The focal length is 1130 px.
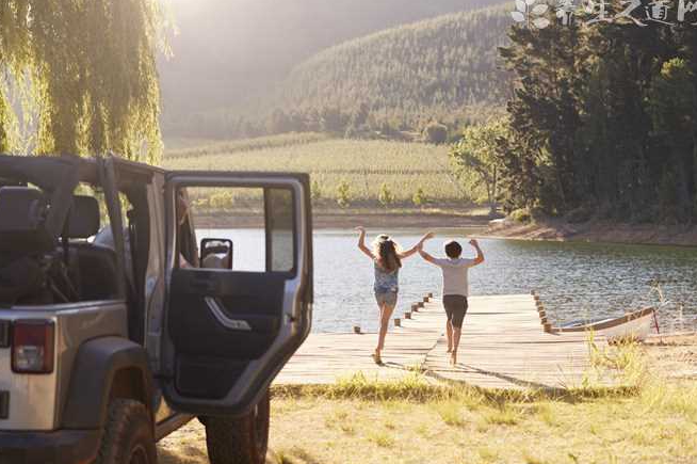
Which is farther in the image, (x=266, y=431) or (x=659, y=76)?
(x=659, y=76)

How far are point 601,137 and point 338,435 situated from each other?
200 feet

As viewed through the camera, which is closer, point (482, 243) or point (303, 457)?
point (303, 457)

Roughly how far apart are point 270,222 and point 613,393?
564 centimetres

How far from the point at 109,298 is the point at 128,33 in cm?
725

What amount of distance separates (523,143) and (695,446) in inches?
2813

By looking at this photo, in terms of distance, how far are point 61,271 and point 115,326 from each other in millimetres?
358

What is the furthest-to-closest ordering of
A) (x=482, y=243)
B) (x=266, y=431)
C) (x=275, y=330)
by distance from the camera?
(x=482, y=243) → (x=266, y=431) → (x=275, y=330)

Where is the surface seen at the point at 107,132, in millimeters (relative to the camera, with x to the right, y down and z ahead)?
(-2530, -1039, 11864)

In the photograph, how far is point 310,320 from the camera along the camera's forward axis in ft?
20.6

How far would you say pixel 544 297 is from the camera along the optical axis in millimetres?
35693

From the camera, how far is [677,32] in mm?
64300

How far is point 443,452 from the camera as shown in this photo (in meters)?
8.54

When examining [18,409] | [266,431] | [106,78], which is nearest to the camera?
[18,409]

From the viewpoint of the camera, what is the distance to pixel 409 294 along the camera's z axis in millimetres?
37416

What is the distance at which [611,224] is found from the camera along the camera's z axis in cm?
7155

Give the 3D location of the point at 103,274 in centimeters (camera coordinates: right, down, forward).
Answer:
(-120, 21, 553)

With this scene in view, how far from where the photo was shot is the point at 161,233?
240 inches

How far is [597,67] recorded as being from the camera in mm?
66500

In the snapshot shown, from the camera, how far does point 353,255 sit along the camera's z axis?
6626 centimetres

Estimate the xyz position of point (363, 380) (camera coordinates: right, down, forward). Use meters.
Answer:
(0.15, 1.46, 11.20)

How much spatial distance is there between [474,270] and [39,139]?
39.7 meters
